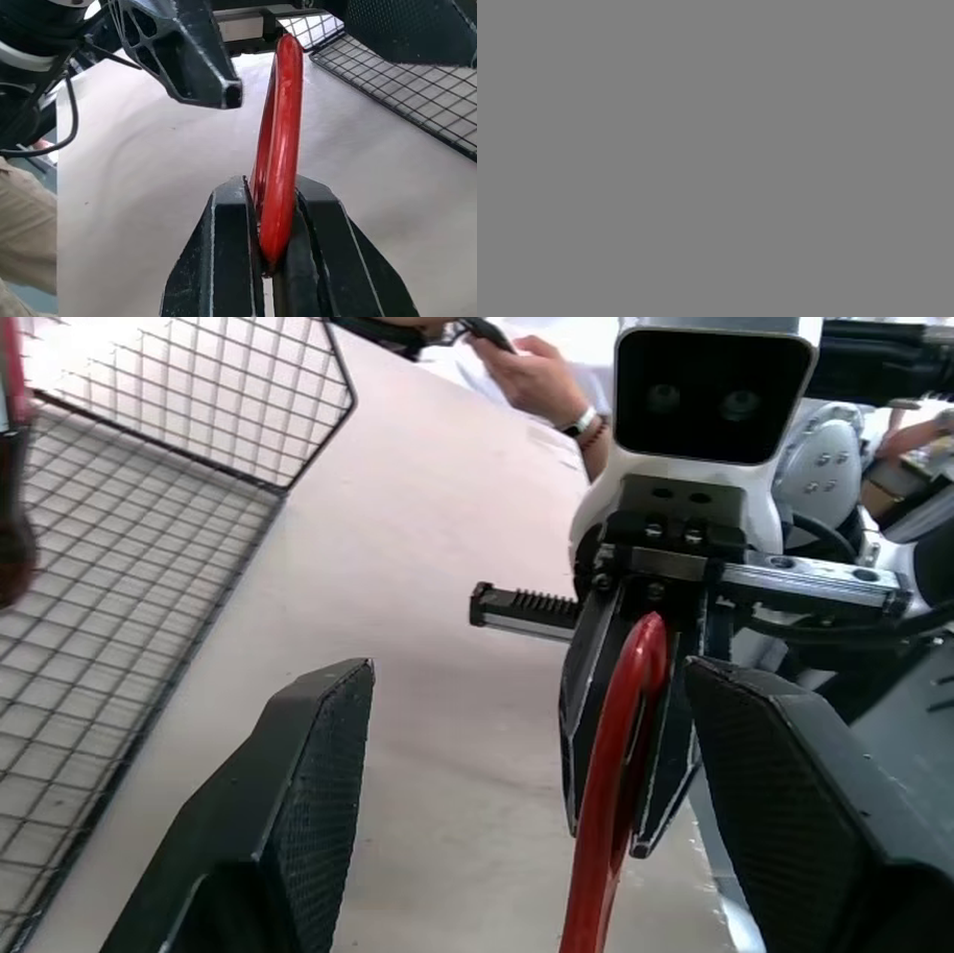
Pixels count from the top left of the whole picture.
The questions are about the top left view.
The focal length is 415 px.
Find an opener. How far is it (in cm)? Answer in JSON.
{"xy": [277, 139], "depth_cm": 6.6}
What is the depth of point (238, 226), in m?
0.070
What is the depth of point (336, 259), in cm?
6.4
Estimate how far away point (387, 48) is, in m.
0.119
